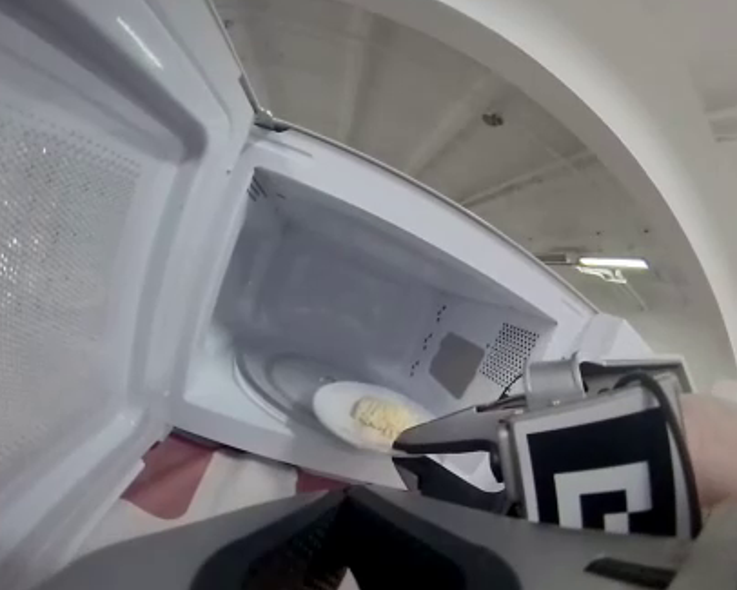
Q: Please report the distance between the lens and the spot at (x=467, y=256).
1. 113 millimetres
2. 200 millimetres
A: 2
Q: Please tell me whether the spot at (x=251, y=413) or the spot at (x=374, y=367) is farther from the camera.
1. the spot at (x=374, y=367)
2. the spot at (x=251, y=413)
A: 1
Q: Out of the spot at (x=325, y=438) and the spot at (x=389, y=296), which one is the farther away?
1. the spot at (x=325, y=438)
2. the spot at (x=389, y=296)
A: 2
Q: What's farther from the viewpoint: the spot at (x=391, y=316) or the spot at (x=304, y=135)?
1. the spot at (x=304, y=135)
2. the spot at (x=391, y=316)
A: 2
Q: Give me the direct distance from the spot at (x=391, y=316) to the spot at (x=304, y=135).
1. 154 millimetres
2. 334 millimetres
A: 2
